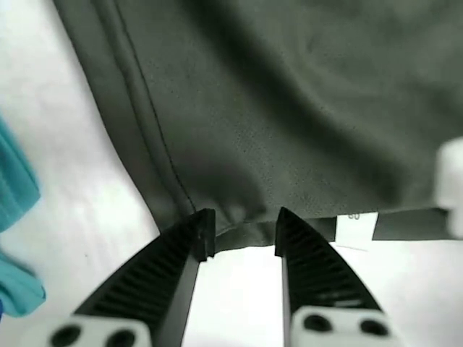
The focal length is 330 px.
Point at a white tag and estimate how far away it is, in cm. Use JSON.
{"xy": [354, 226], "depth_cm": 15.7}
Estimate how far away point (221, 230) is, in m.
0.154
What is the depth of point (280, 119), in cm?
13.5
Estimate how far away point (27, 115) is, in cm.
13.3
